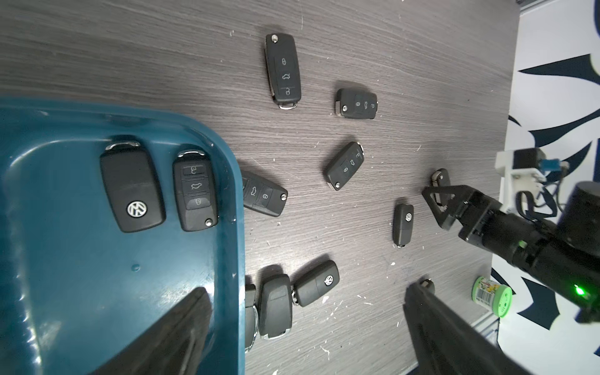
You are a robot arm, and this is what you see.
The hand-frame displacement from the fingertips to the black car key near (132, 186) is fourteen centimetres left, one centimetre up and eight centimetres forward.
